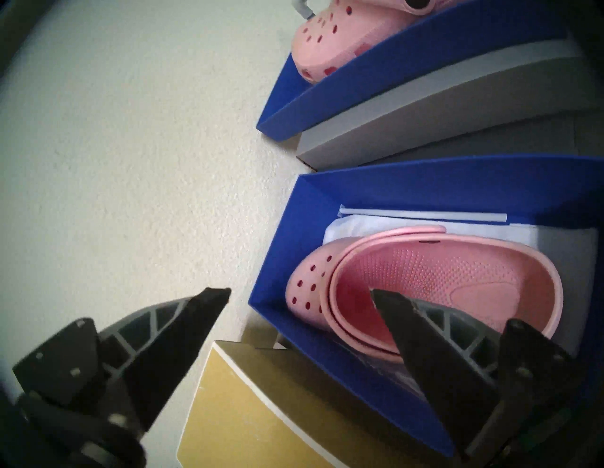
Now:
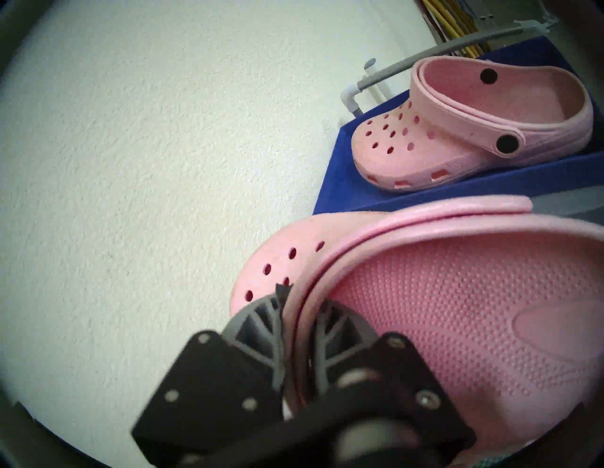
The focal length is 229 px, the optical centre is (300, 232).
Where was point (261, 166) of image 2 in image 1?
[199, 73]
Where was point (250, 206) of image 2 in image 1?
[186, 112]
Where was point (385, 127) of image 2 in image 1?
[319, 20]
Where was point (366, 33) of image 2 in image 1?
out of view
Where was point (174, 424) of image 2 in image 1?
on the gripper
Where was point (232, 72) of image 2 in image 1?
out of view
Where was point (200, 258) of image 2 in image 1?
[133, 160]
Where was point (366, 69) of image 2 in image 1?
out of view
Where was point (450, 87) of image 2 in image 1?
out of view
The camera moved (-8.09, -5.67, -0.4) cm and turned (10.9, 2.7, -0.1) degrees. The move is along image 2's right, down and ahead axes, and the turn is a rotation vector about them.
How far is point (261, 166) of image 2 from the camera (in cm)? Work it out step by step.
Same point in image 1: (199, 73)
Lens distortion: too large to triangulate
Depth ≈ 26.4 cm
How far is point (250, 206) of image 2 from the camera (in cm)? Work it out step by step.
Same point in image 1: (186, 112)
Lens distortion: too large to triangulate
Depth ≈ 25.2 cm
